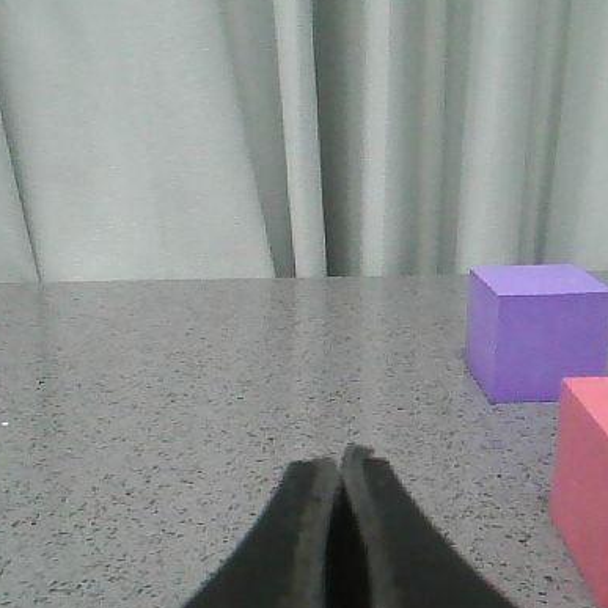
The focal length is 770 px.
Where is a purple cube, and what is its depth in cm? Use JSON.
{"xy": [539, 319], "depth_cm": 39.3}
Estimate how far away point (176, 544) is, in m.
0.289
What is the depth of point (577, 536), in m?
0.275
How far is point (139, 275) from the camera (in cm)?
65.8
